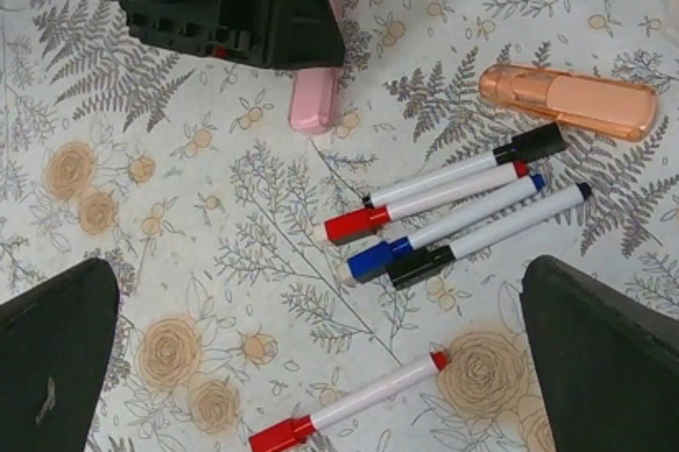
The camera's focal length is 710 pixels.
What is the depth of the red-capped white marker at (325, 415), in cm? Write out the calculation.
Actual size ~ 10.5 cm
Edges: (254, 451), (446, 355)
Size in pixels = sqrt((446 - 254)**2 + (451 - 355)**2) = 215 px
Distance from the camera = focal length * actual size / size in pixels = 710 * 10.5 / 215 = 34.7 cm
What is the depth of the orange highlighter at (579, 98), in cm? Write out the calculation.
Actual size ~ 8.4 cm
Edges: (483, 74), (653, 117)
Size in pixels = sqrt((653 - 483)**2 + (117 - 74)**2) = 175 px
Distance from the camera = focal length * actual size / size in pixels = 710 * 8.4 / 175 = 34.1 cm
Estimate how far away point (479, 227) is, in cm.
35.4
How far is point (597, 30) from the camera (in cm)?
36.6
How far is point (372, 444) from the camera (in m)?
0.340
